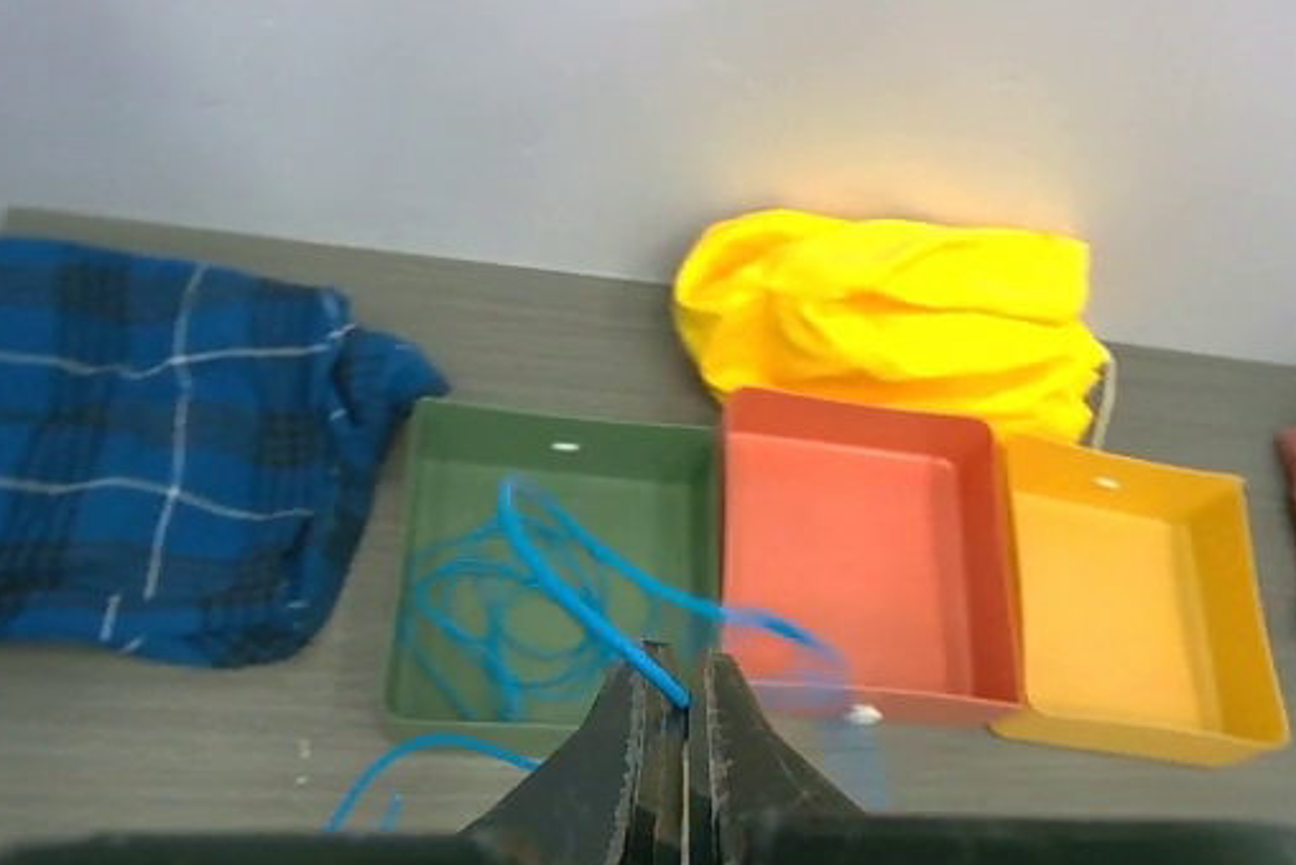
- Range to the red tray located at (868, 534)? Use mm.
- That's 679 mm.
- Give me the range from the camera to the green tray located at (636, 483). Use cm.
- The camera is 67.0 cm from the green tray located at (636, 483).
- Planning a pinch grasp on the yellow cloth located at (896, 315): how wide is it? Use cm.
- It measures about 11.9 cm.
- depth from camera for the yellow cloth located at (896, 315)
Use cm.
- Roughly 64.5 cm.
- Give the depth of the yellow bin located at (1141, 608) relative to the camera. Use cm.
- Around 71.6 cm.
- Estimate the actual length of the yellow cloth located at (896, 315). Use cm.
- 30.0 cm, roughly.
